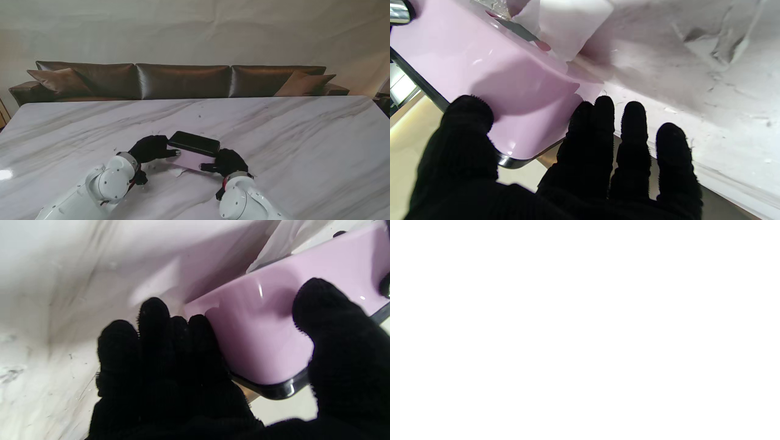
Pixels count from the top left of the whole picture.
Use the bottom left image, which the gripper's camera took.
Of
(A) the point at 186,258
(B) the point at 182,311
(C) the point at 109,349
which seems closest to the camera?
(C) the point at 109,349

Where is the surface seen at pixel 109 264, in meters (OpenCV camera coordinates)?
(-0.048, -0.037, 0.093)

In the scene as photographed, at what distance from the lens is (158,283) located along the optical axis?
130 mm

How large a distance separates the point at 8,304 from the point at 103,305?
45 mm

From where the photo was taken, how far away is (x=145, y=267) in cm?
11.0

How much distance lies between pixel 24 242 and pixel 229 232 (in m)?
0.124

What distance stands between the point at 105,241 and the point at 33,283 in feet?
0.129

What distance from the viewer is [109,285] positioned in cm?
10.4

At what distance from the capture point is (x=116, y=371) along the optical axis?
69 millimetres

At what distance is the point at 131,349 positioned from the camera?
7.2cm

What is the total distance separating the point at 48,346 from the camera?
11.4 centimetres

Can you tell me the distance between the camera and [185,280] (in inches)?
5.80

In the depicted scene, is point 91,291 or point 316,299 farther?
point 91,291

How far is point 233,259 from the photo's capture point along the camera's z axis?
0.165 metres

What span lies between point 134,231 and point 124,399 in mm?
83

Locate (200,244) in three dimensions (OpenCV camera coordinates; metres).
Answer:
(0.004, -0.063, 0.123)

